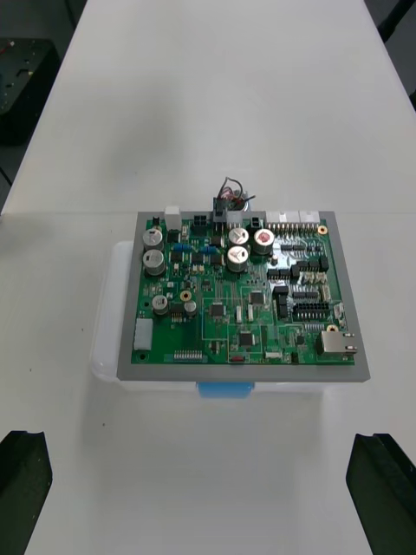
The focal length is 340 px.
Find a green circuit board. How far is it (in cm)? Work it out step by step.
Location: (281, 305)
Edge pixels: (138, 291), (339, 292)
Span in pixels = sqrt((339 - 138)^2 + (292 - 291)^2) = 201 px
Actual span ≈ 16.8 cm
Depth = focal length * actual span / span in pixels = 340 * 16.8 / 201 = 28.4 cm
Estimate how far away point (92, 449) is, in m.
0.364
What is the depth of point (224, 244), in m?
0.310
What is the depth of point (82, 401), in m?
0.387
